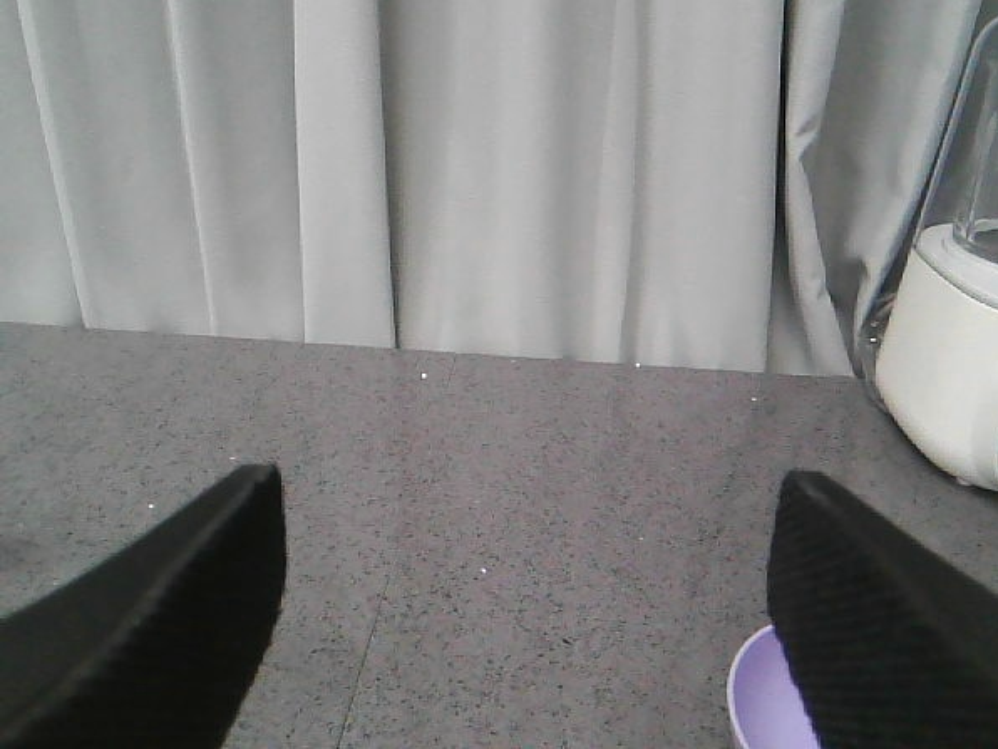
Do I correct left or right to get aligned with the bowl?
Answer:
Right
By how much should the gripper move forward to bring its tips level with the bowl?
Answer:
23.5 cm
